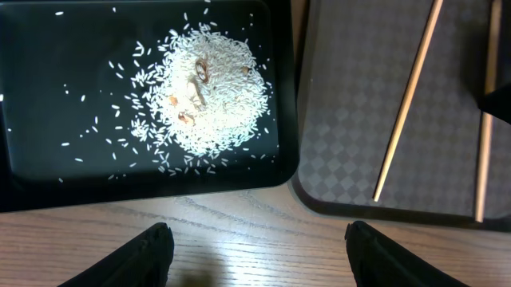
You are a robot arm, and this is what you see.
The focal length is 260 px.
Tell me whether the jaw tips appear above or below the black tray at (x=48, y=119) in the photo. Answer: below
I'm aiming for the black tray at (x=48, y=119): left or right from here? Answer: left
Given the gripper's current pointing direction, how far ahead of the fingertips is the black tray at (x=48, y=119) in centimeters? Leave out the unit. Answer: 15.4
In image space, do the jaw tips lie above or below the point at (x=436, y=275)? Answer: above
